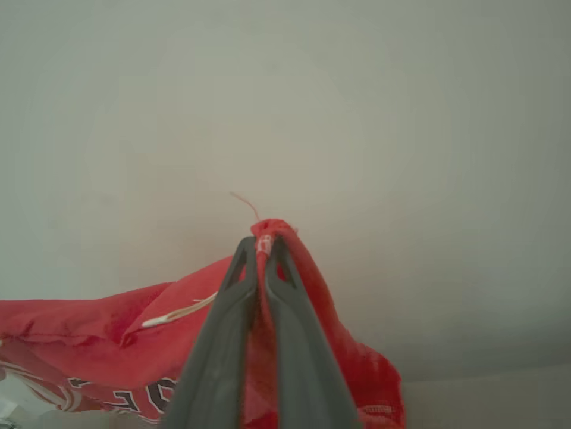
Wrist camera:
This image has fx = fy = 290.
Operator: Let me know whether point (x=110, y=215) is farther from the camera than 20cm. Return a boolean.
Robot: true
Operator: Let me know whether point (x=273, y=21) is farther from the camera than 40cm. Return a boolean.
Robot: false
Operator: Let me know whether point (x=100, y=46) is farther from the camera than 39cm. Return a boolean.
Robot: false
Operator: Let me know whether point (x=300, y=221) is farther from the camera than 70cm. Return a boolean.
Robot: false
